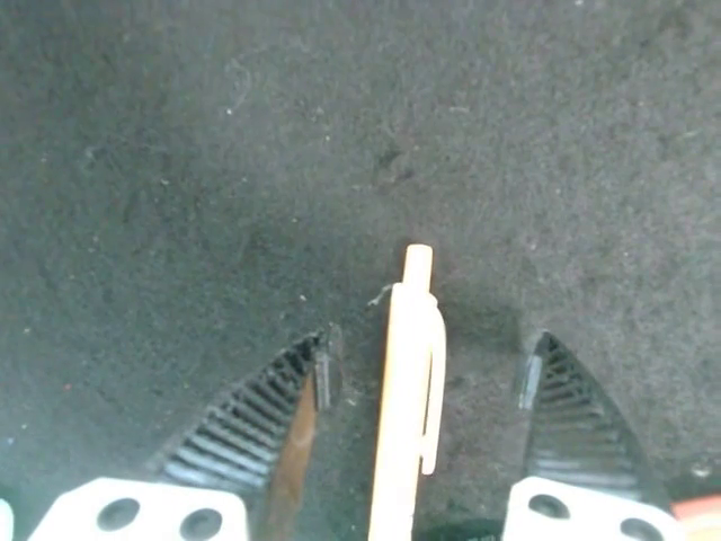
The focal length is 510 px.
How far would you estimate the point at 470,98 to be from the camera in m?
0.124

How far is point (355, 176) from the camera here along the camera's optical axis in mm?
135

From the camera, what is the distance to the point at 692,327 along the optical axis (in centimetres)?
12.8

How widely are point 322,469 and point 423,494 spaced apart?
1.29 inches

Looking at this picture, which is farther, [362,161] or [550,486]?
[362,161]

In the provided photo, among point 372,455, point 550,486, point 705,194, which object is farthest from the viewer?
point 372,455

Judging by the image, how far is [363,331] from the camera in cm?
14.7

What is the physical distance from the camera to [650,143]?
11.7 centimetres

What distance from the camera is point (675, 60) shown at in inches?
4.37

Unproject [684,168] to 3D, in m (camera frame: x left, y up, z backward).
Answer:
(-0.075, 0.022, -0.117)

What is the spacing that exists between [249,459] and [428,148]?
0.273ft

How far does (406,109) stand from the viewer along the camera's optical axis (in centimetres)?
12.7

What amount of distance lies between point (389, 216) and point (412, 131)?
23mm

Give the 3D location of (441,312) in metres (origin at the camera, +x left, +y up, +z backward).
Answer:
(-0.023, -0.014, -0.142)

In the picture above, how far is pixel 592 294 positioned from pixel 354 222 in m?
0.064

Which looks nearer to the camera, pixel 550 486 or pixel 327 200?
pixel 550 486

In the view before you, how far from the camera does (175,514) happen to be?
0.244ft

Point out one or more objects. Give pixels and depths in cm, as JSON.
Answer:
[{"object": "yellow-orange plastic pen", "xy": [408, 395], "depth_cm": 13.8}]
